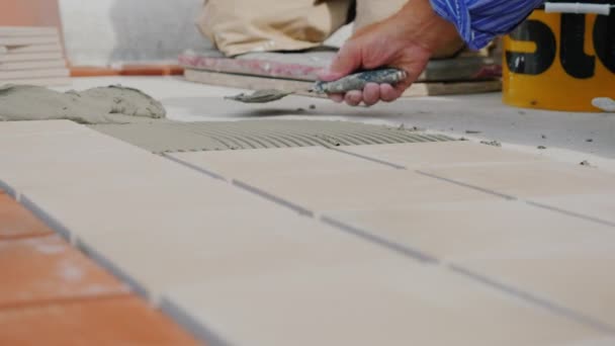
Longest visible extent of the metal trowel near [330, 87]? 26cm
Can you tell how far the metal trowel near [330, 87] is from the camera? 207cm
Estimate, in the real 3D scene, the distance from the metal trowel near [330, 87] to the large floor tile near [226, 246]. 106cm
